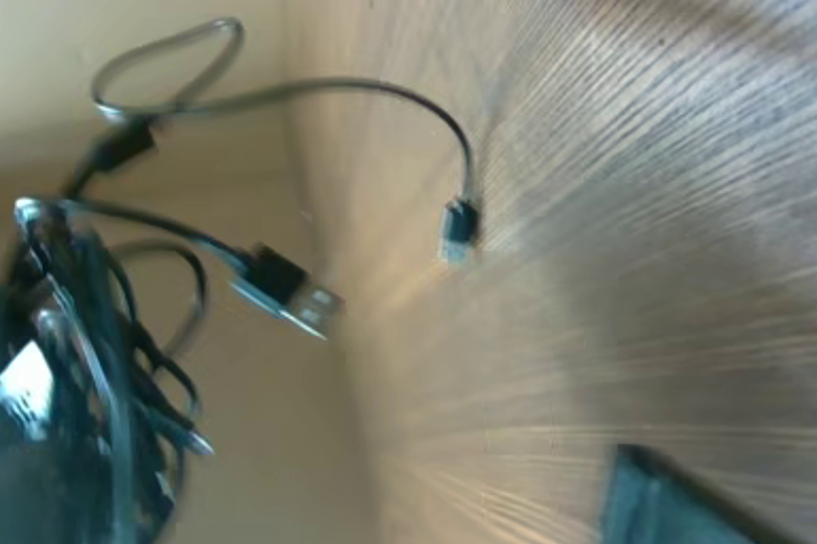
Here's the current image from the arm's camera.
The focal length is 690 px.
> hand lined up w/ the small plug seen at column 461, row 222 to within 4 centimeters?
No
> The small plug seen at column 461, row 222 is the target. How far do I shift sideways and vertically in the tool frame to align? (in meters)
0.058 meters to the right; 0.069 meters down
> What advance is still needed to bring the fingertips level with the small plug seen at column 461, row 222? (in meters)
0.237 meters
